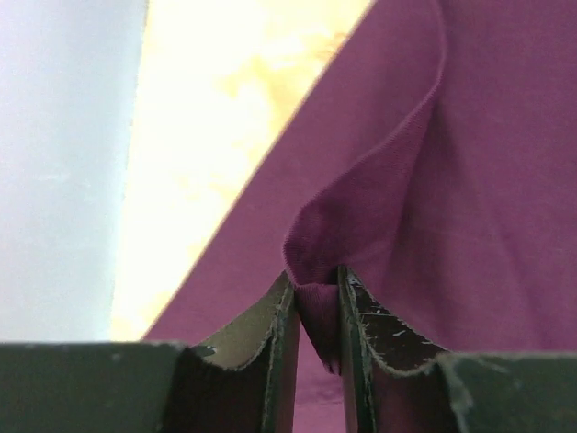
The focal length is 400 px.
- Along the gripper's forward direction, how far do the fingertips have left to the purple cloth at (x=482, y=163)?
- 20 mm
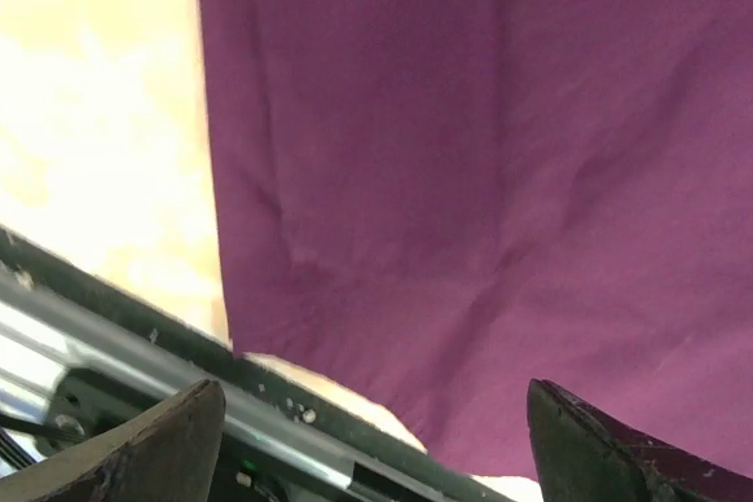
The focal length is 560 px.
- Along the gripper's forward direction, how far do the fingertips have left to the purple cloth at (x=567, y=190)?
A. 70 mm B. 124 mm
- A. 70 mm
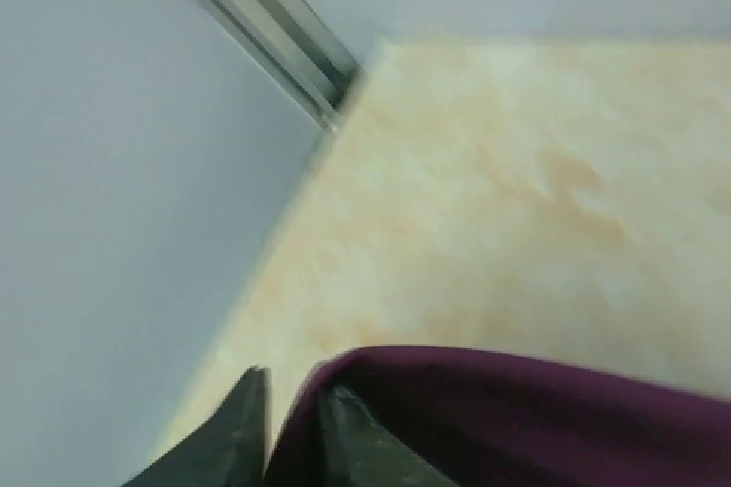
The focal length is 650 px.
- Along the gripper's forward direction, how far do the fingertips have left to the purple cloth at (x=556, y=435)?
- 14 mm
